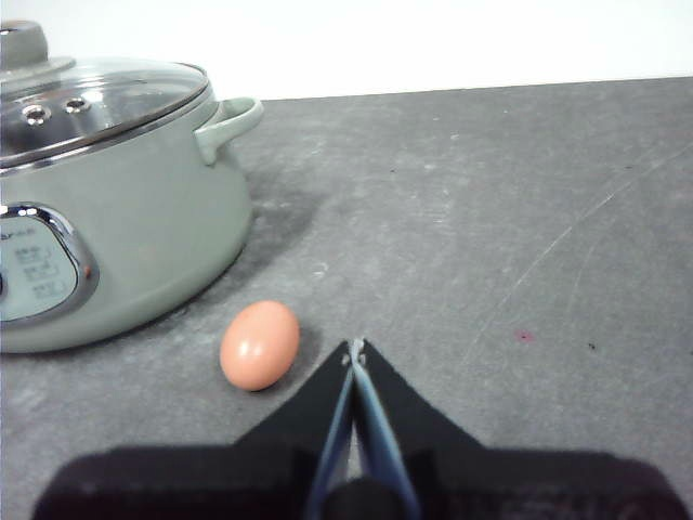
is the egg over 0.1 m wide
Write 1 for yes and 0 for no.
0
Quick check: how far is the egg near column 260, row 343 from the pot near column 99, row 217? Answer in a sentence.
The pot lies at a distance from the egg of about 0.120 m.
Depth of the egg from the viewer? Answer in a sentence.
The distance from the camera to the egg comes out to 0.276 m.
